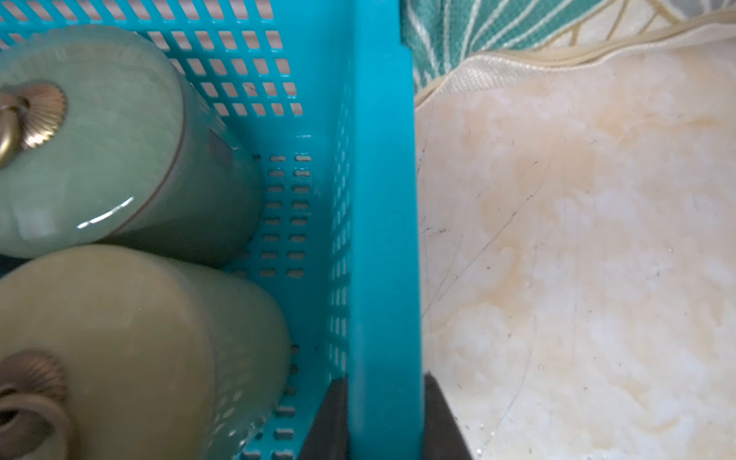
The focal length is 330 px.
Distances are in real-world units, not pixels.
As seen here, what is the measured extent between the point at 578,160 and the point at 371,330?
0.589 ft

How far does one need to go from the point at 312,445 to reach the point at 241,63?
0.488ft

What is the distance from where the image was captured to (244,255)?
0.584 ft

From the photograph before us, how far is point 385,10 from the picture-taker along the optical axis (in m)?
0.095

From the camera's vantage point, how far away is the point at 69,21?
13.8cm

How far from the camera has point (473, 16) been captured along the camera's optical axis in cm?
12.4

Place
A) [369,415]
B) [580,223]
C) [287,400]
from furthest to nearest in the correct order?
1. [580,223]
2. [287,400]
3. [369,415]

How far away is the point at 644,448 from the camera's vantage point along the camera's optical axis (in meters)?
0.162

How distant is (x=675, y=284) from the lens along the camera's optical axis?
175 mm

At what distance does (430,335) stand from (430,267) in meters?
0.033

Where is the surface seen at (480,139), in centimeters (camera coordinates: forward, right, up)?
(19.5, 6.8, 5.2)

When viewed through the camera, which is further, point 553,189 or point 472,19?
point 553,189

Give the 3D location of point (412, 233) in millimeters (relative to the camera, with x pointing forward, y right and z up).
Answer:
(79, 11, -1)

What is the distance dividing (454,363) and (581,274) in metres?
0.083

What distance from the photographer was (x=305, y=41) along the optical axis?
5.53 inches

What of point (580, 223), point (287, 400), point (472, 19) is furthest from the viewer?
point (580, 223)

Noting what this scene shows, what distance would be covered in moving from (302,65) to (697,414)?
0.250m

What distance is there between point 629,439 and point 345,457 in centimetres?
17.0

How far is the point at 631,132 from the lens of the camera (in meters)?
0.192

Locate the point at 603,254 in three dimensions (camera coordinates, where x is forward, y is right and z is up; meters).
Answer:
(0.180, 0.131, -0.012)

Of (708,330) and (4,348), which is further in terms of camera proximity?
(708,330)

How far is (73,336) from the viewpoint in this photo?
0.276 ft

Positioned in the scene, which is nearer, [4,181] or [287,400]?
[4,181]
